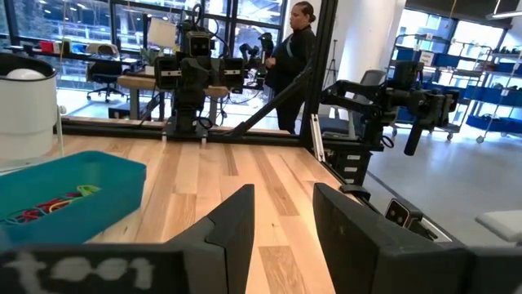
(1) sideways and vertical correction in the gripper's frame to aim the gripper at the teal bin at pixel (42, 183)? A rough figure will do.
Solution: Move 34 cm left and 12 cm down.
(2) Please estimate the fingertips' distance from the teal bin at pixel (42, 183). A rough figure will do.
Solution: My estimate: 44 cm.
